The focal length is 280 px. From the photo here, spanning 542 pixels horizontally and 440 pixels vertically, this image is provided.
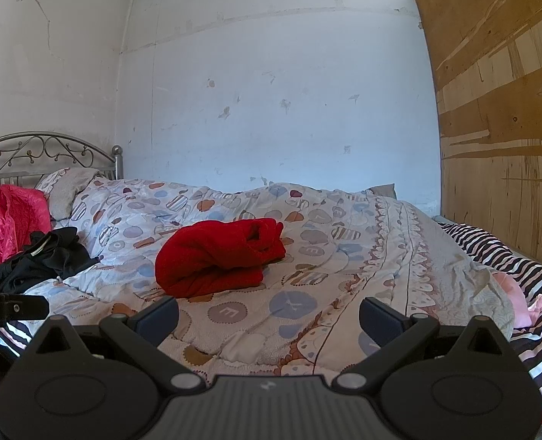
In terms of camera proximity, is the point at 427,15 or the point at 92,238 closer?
the point at 92,238

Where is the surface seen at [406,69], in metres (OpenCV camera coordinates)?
(0.855, -0.958, 1.454)

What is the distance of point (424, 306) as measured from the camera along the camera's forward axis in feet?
0.906

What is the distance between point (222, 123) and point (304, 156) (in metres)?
0.580

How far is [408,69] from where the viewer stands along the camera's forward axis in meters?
1.449

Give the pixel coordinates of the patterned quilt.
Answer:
(342, 271)

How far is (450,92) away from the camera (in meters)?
1.199

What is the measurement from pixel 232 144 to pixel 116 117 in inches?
42.40

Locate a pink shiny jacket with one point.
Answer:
[7,229]

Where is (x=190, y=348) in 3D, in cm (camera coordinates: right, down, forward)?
(-9.7, 15.3, 30.2)

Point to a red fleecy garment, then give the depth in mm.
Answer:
(220, 256), 416 mm

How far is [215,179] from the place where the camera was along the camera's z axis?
1840 millimetres

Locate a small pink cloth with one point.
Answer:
(521, 311)

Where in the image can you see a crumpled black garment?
(41, 260)

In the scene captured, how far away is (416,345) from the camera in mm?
64

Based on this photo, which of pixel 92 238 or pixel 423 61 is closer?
pixel 92 238

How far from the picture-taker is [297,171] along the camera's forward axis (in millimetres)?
1716

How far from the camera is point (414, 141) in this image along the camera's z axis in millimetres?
1520

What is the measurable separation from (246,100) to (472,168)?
1390 mm

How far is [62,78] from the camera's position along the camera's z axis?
132.9cm

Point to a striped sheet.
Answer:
[525, 271]

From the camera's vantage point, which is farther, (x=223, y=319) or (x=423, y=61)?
(x=423, y=61)

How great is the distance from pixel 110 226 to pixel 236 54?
1.491 metres
